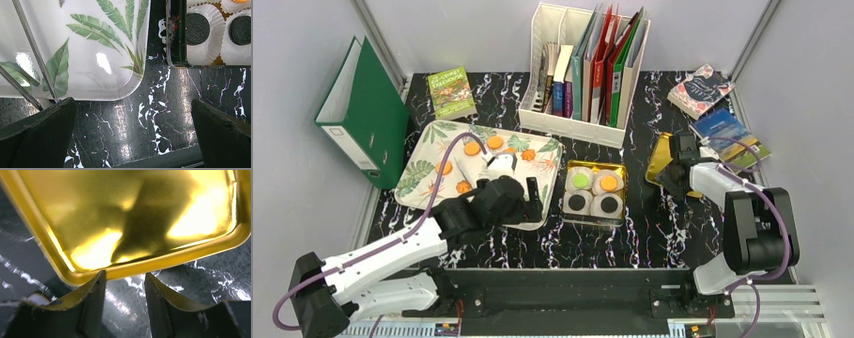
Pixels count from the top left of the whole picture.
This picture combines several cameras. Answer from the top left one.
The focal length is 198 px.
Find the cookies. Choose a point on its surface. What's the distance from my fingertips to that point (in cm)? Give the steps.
Where the fingertips would meet: pixel (134, 104), depth ≈ 14.9 cm
Cookies: pixel (244, 30), depth ≈ 30.7 cm
Ahead = object depth - fingertip depth = 30.7 - 14.9 = 15.8 cm
Right of the fingertips ≈ 17.0 cm
Down from the fingertips ≈ -9.5 cm
Distance = sqrt(ahead^2 + right^2 + down^2) = sqrt(15.8^2 + 17.0^2 + (-9.5)^2) = 25.1 cm
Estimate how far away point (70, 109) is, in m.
0.13
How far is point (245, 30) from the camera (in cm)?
30.7
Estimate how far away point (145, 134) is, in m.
0.29
